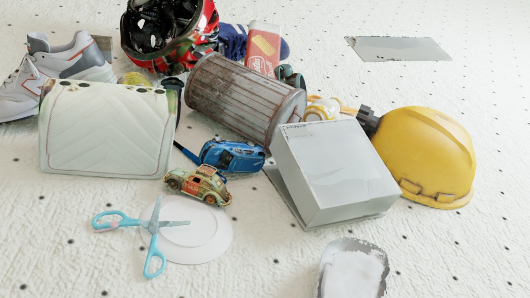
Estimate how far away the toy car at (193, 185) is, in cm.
78.0
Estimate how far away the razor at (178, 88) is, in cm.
96.1
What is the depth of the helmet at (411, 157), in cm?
95.2
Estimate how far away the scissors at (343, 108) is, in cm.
111.0
